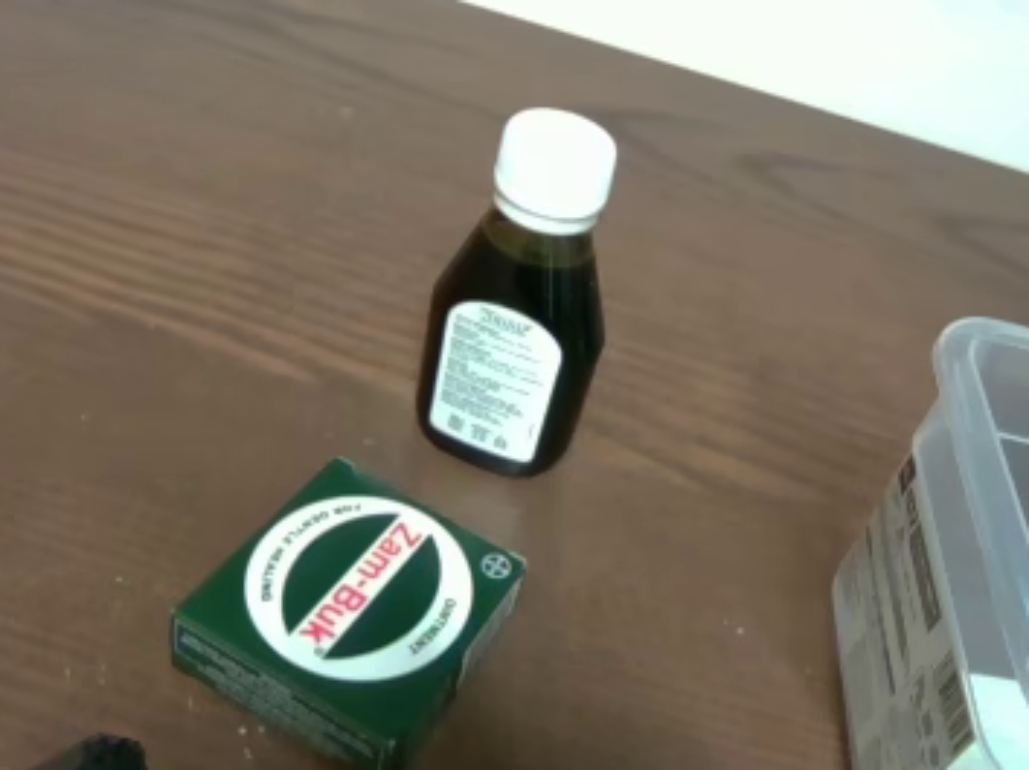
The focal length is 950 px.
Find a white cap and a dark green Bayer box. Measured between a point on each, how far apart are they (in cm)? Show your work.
White cap: pixel (556, 158), depth ≈ 24.1 cm
Dark green Bayer box: pixel (335, 629), depth ≈ 22.9 cm
Difference in the image plane ≈ 12.9 cm
Depth difference = 24.1 - 22.9 = 1.2 cm
Straight-line distance = √(difference in the image plane² + depth difference²) = √(12.9² + 1.2²) = 13.0 cm
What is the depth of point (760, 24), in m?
0.553
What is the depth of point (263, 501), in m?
0.280
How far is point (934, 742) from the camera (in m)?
0.213
